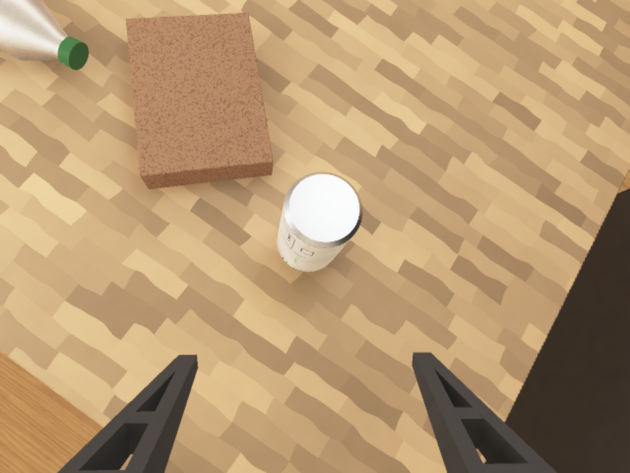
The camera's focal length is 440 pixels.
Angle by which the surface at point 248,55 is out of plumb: 90°
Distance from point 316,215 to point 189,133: 18.2 cm
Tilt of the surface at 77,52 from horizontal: 89°
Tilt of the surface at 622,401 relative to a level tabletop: 90°
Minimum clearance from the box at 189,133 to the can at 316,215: 5.3 cm
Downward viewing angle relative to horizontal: 74°
